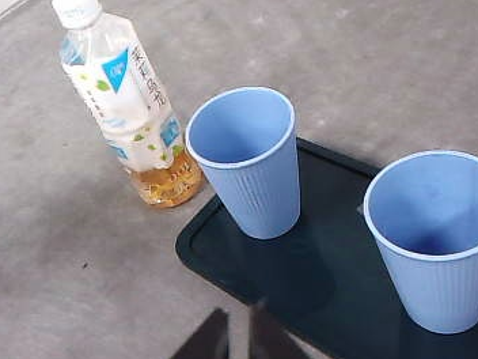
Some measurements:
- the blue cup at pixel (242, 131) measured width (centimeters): 7.2
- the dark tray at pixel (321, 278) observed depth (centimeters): 46.4
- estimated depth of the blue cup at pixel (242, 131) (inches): 19.1
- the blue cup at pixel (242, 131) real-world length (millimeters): 117
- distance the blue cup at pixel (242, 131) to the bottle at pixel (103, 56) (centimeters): 12.1
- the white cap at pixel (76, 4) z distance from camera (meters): 0.427
